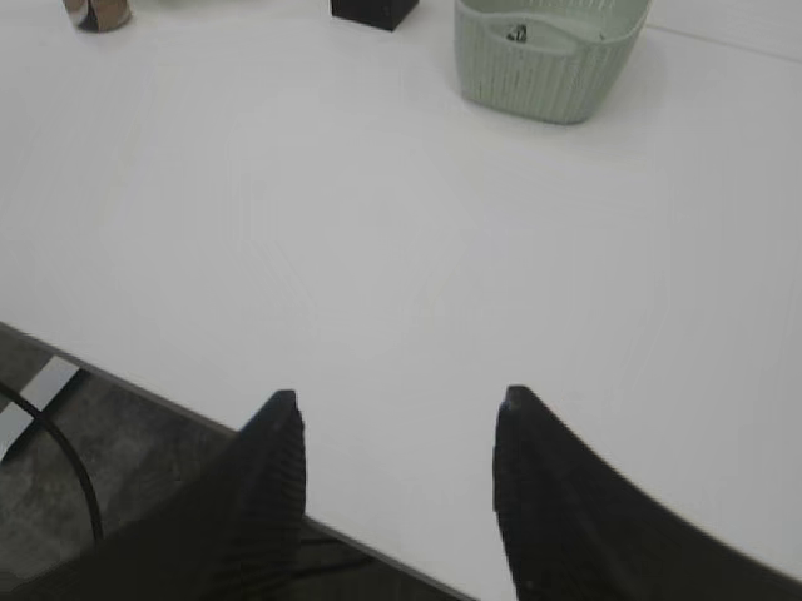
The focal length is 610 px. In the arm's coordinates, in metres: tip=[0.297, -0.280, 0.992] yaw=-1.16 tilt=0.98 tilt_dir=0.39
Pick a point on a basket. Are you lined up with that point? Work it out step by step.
Basket: pixel (552, 63)
Going straight down, the gripper lands at: (377, 564)
Error right in the image ≈ 0.135 m
Error up in the image ≈ 0.352 m
Image right, in the arm's axes = (cos(yaw), sin(yaw)) = (cos(-1.16), sin(-1.16)) = (0.399, -0.917)
Image up, in the arm's axes = (-sin(yaw), cos(yaw)) = (0.917, 0.399)
Move = error right * image right + error up * image up = 0.135 * (0.399, -0.917) + 0.352 * (0.917, 0.399) = (0.377, 0.017) m
Target = tip + move = (0.297, -0.280) + (0.377, 0.017) = (0.674, -0.263) m
Distance to move = sqrt(0.377^2 + 0.017^2) = 0.377 m
Lined up (within 0.02 m)? 0.377 >= 0.02, so no
